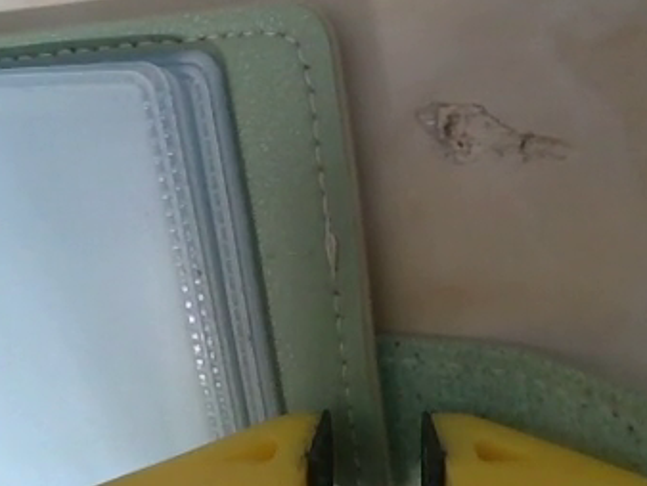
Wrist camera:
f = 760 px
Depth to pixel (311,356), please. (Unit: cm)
9.4 cm.
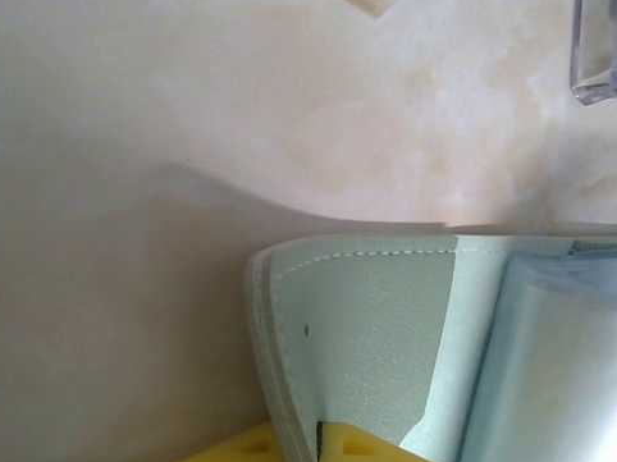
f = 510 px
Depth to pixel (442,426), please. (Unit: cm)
11.6 cm.
